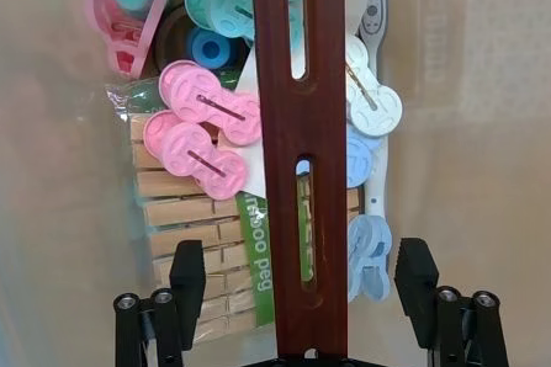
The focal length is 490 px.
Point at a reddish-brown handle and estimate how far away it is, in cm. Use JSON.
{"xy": [303, 113], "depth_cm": 11.9}
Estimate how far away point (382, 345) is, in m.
0.34
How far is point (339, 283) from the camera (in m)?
0.14
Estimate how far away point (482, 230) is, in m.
0.32
